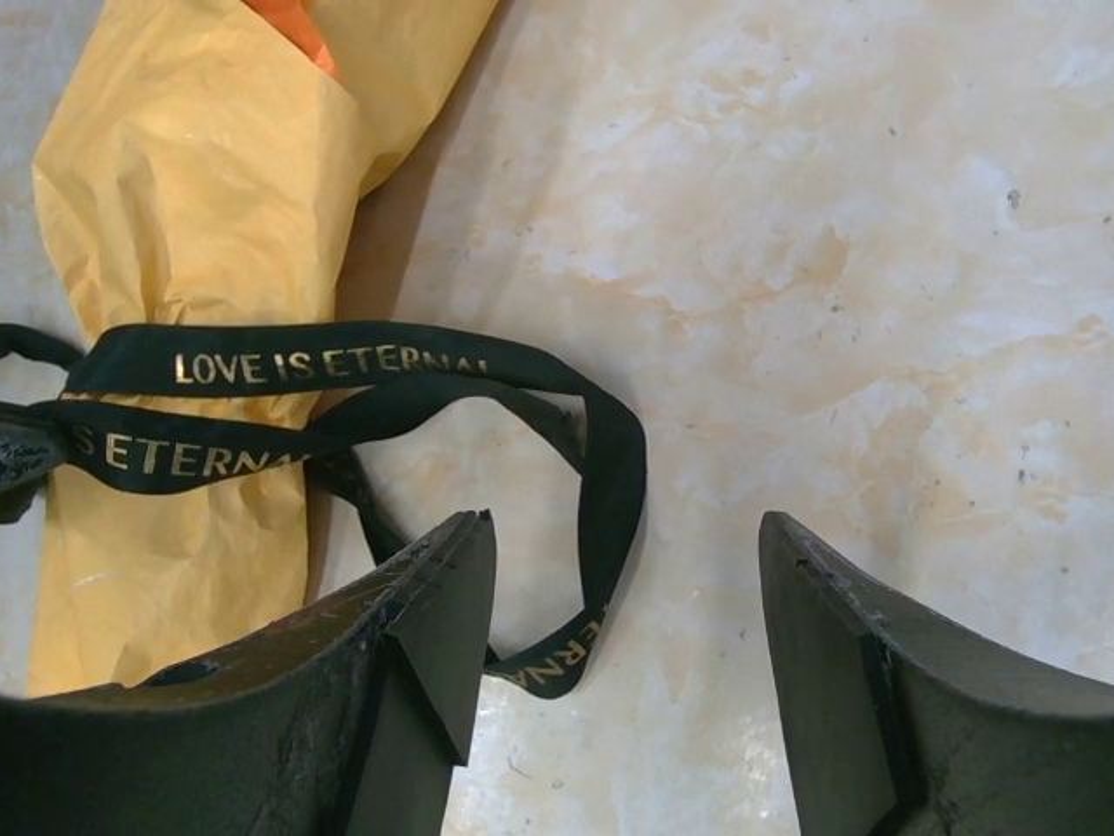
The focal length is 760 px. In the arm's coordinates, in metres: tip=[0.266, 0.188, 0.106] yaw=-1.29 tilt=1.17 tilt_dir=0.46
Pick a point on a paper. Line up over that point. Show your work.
Paper: pixel (237, 117)
Going straight down, the gripper lands at: (739, 563)
Gap right in the picture ≈ -0.137 m
Gap up in the picture ≈ 0.136 m
Picture right, in the arm's axes = (cos(yaw), sin(yaw)) = (cos(-1.29), sin(-1.29)) = (0.277, -0.961)
Picture up, in the arm's axes = (-sin(yaw), cos(yaw)) = (0.961, 0.277)
Move = gap right · picture right + gap up · picture up = -0.137 · (0.277, -0.961) + 0.136 · (0.961, 0.277) = (0.093, 0.169) m
Target = tip + move = (0.266, 0.188) + (0.093, 0.169) = (0.359, 0.357) m
Length of the move = √(0.093² + 0.169²) = 0.193 m
Lined up before moving (within 0.02 m)? 0.193 ≥ 0.02, so no
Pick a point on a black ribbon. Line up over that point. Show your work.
Black ribbon: pixel (150, 451)
Going straight down, the gripper lands at: (739, 563)
Gap right in the picture ≈ -0.147 m
Gap up in the picture ≈ 0.028 m
Picture right, in the arm's axes = (cos(yaw), sin(yaw)) = (cos(-1.29), sin(-1.29)) = (0.277, -0.961)
Picture up, in the arm's axes = (-sin(yaw), cos(yaw)) = (0.961, 0.277)
Move = gap right · picture right + gap up · picture up = -0.147 · (0.277, -0.961) + 0.028 · (0.961, 0.277) = (-0.014, 0.149) m
Target = tip + move = (0.266, 0.188) + (-0.014, 0.149) = (0.252, 0.337) m
Length of the move = √((-0.014)² + 0.149²) = 0.150 m
Lined up before moving (within 0.02 m)? 0.150 ≥ 0.02, so no
